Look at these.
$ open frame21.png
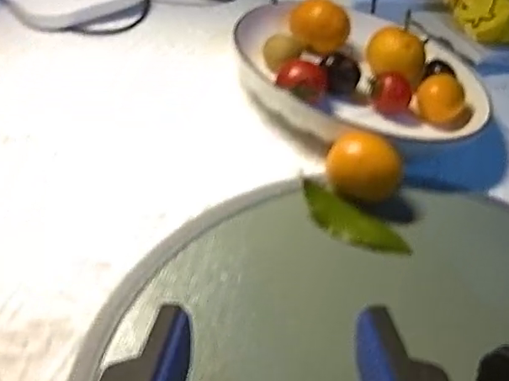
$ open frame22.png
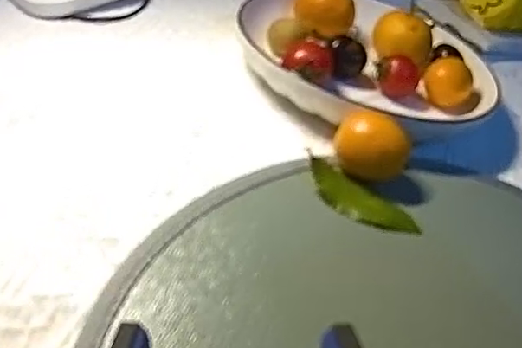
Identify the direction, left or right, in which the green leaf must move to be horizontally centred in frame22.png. left
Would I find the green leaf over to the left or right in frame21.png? right
